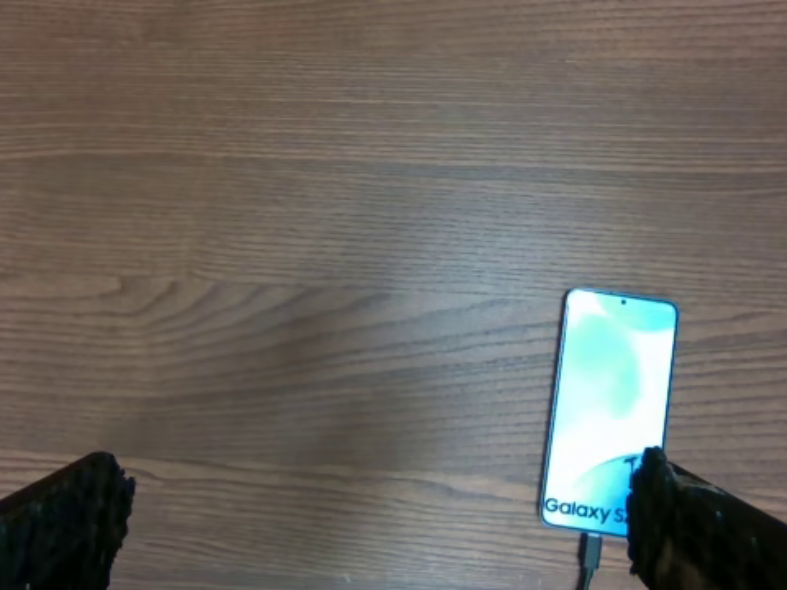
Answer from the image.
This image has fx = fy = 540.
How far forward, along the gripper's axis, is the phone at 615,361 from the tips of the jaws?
22.8 cm
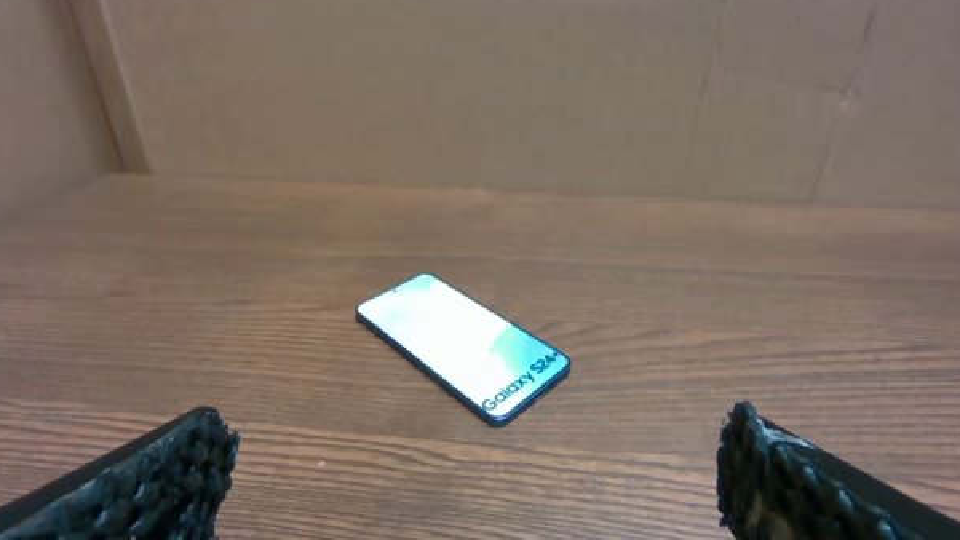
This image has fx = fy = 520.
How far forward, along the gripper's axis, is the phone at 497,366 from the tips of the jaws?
20.6 cm
